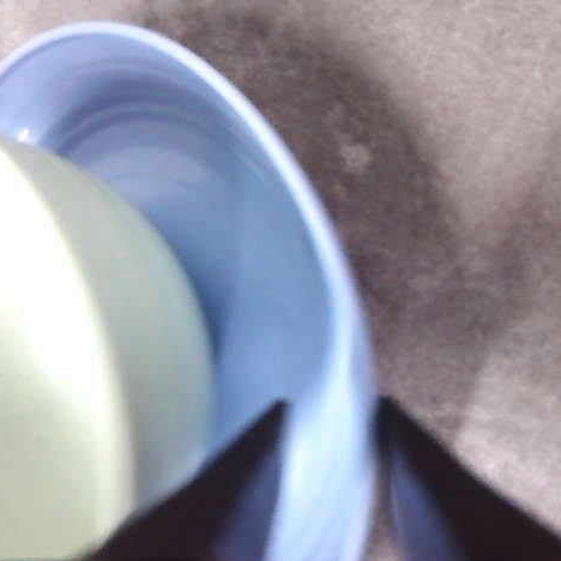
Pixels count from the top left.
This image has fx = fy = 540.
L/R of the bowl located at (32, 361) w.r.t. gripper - left
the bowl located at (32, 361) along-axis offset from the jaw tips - 5.5 cm
